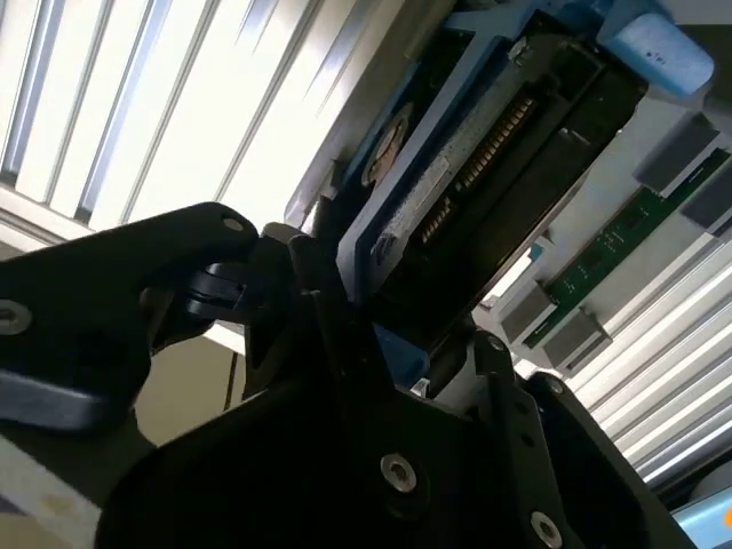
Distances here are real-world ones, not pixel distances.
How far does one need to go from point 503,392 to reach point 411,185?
0.054 meters

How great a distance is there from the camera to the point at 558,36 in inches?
3.24

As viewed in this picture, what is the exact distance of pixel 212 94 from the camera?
0.223m

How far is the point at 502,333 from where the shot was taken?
0.281 meters

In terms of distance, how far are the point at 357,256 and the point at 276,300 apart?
0.078ft

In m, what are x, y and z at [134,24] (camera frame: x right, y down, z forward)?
(-0.108, -0.118, 0.207)

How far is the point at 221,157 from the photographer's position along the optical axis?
0.238m

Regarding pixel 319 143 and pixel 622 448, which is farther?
pixel 622 448

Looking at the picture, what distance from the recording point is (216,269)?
9.8 centimetres

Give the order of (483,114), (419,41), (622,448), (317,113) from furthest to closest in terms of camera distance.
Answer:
(622,448), (317,113), (419,41), (483,114)

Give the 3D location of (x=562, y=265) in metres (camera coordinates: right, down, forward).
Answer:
(0.114, -0.007, 0.261)

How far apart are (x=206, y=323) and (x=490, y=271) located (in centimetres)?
6.5

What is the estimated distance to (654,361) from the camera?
311 millimetres

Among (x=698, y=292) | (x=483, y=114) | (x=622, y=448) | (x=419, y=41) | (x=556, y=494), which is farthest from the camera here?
(x=622, y=448)

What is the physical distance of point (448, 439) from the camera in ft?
0.249

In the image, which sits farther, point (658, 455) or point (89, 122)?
point (658, 455)

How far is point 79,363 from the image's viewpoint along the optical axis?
59mm

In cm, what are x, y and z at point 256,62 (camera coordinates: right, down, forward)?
(-5.3, -10.4, 21.5)

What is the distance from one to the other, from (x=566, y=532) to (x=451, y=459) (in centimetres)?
1.9

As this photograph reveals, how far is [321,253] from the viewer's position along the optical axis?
115mm

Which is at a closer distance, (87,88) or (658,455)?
(87,88)

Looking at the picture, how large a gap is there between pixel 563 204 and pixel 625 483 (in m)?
0.055

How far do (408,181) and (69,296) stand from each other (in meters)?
0.079
